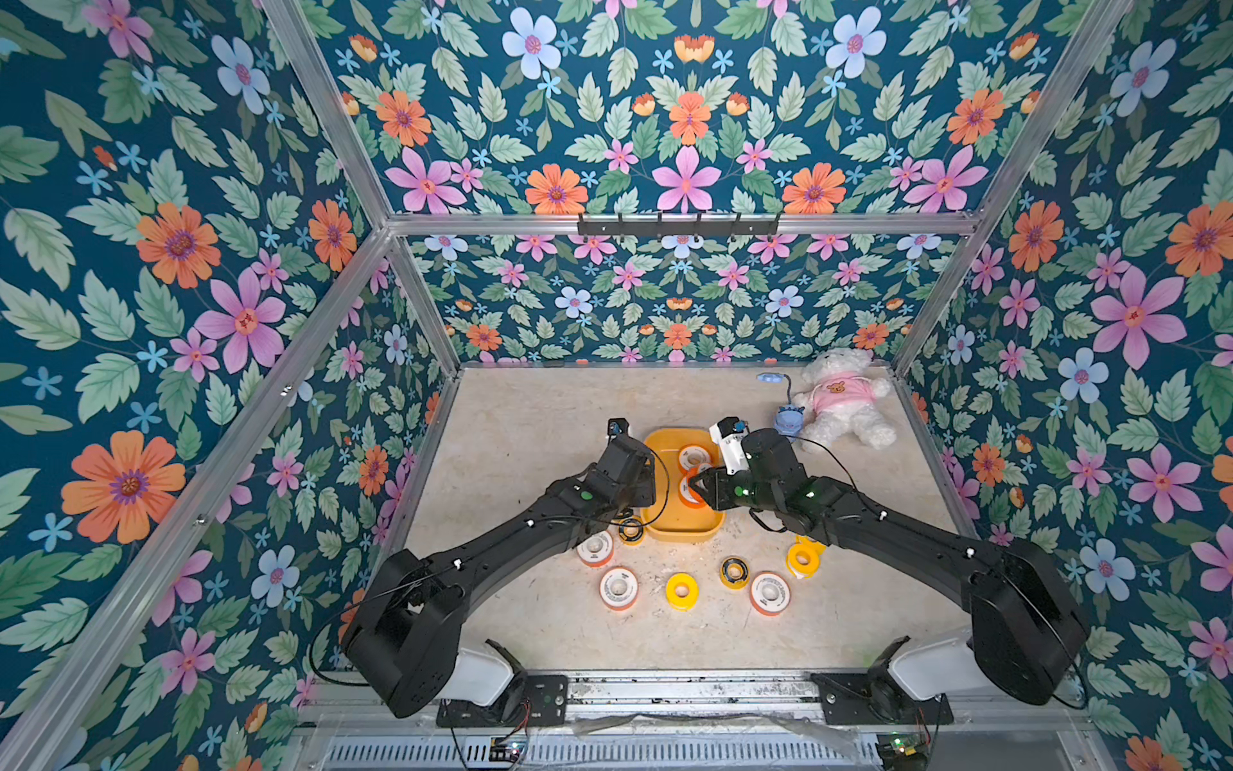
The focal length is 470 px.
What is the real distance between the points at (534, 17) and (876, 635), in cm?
113.9
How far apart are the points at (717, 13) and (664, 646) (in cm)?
100.4
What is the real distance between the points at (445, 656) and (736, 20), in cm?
91.0
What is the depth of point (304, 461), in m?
0.775
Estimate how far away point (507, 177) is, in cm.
88.6
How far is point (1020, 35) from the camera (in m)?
0.725
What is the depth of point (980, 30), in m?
0.721
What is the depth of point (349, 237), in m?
0.873
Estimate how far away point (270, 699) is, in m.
0.695
